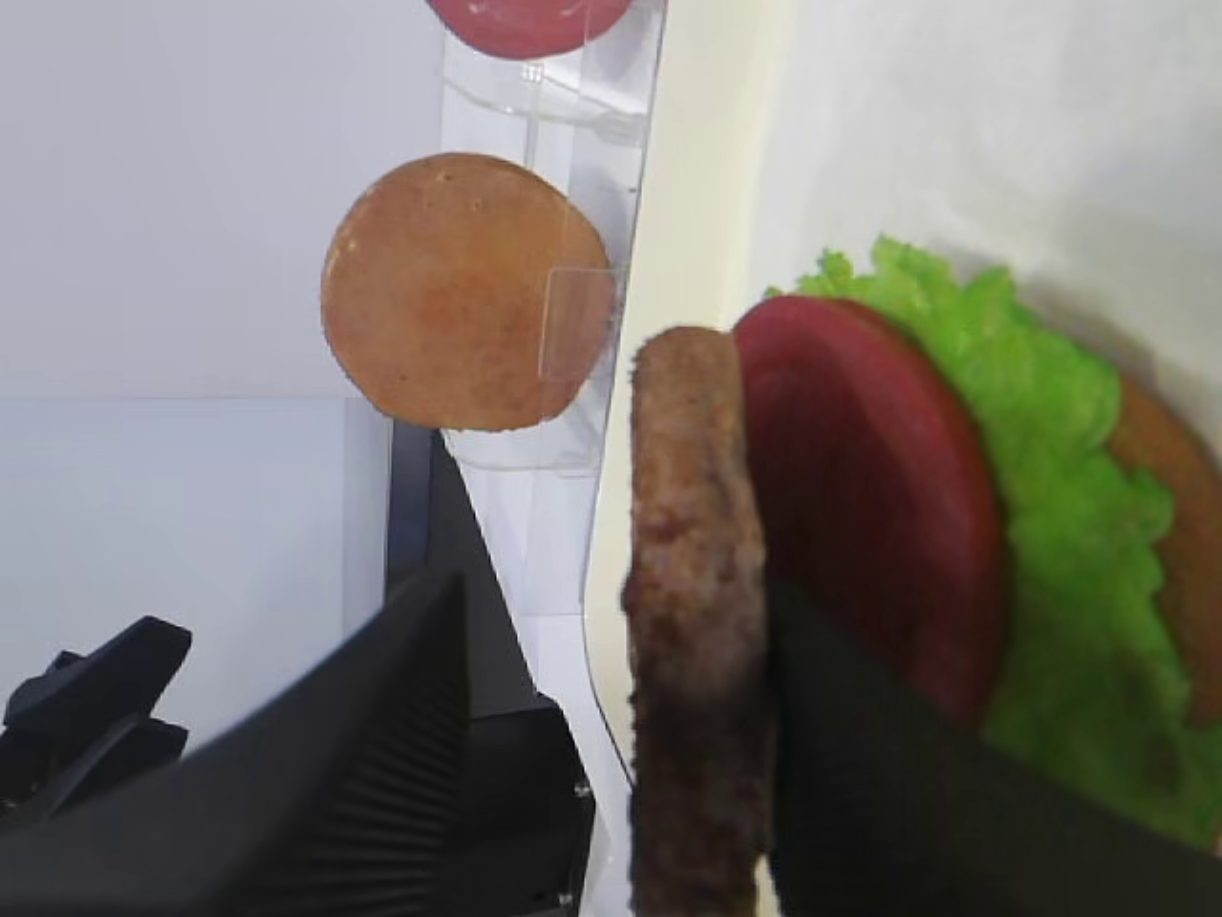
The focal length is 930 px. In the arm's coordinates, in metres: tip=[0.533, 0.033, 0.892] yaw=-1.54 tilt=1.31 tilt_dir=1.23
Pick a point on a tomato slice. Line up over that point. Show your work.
Tomato slice: at (869, 497)
Where the gripper would land: (896, 604)
Gap right in the image: about -0.006 m
Gap up in the image: about 0.015 m
Image right, in the arm's axes = (cos(yaw), sin(yaw)) = (cos(-1.54), sin(-1.54)) = (0.031, -1.000)
Image up, in the arm's axes = (-sin(yaw), cos(yaw)) = (1.000, 0.031)
Move = gap right * image right + gap up * image up = -0.006 * (0.031, -1.000) + 0.015 * (1.000, 0.031) = (0.015, 0.006) m
Target = tip + move = (0.533, 0.033) + (0.015, 0.006) = (0.548, 0.039) m
Length of the move = sqrt(0.015^2 + 0.006^2) = 0.016 m
Already lined up (within 0.02 m)? 0.016 < 0.02, so yes
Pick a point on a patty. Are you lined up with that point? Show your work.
Patty: at (697, 633)
Where the gripper would land: (896, 604)
Gap right in the image: about 0.024 m, after correcting for the viewing angle (in raw pixels, the point is left of the landing spot)
Gap up in the image: about 0.004 m
Image right, in the arm's axes = (cos(yaw), sin(yaw)) = (cos(-1.54), sin(-1.54)) = (0.031, -1.000)
Image up, in the arm's axes = (-sin(yaw), cos(yaw)) = (1.000, 0.031)
Move = gap right * image right + gap up * image up = 0.024 * (0.031, -1.000) + 0.004 * (1.000, 0.031) = (0.005, -0.024) m
Target = tip + move = (0.533, 0.033) + (0.005, -0.024) = (0.538, 0.009) m
Length of the move = sqrt(0.005^2 + (-0.024)^2) = 0.025 m
Lined up (within 0.02 m)? 0.025 >= 0.02, so no
